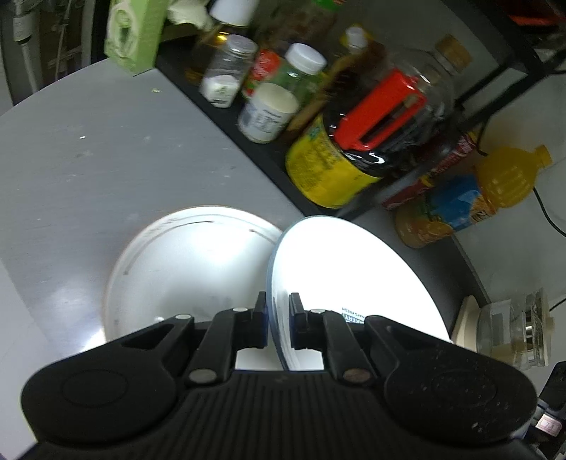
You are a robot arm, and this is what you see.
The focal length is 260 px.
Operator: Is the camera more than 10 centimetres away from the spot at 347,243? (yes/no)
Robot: yes
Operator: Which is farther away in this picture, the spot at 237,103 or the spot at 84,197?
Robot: the spot at 237,103
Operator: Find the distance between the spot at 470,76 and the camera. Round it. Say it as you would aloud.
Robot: twenty-four centimetres
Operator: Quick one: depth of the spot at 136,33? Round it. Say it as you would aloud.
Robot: twenty-two centimetres
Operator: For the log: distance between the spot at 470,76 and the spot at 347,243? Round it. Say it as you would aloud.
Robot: thirty centimetres
